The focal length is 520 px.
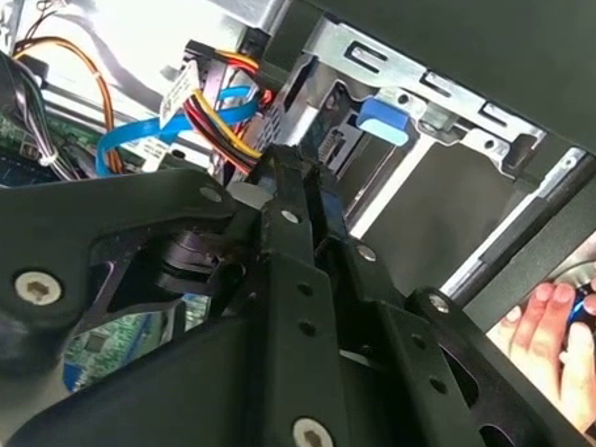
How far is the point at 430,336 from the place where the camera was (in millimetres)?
98

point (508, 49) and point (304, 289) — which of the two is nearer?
point (304, 289)

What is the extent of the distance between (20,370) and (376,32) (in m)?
0.115

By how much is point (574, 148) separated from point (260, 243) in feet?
0.391

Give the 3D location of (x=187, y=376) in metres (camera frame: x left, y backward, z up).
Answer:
(0.015, -0.071, -0.021)

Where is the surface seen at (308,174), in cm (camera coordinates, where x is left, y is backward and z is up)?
(-0.3, -15.4, 1.4)

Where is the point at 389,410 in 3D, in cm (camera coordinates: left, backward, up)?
(-1.5, -8.5, -3.0)

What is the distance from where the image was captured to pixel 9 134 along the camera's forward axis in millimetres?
305

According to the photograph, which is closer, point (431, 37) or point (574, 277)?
point (431, 37)

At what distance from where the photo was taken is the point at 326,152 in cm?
18.2

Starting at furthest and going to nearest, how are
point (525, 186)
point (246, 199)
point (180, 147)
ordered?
point (180, 147)
point (525, 186)
point (246, 199)

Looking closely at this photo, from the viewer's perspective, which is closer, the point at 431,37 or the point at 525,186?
the point at 431,37

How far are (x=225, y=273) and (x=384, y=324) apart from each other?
3.7cm

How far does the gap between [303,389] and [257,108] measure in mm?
181

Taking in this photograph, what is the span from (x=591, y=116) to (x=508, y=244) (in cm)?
5.3

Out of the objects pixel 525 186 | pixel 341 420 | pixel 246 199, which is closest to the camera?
pixel 341 420

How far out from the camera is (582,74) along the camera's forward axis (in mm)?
150

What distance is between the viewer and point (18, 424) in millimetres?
61

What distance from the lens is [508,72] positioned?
148 millimetres

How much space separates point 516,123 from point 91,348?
37.9cm

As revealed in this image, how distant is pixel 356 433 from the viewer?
7.8cm

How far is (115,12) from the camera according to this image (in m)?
0.285

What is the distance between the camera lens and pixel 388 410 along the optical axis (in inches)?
3.34
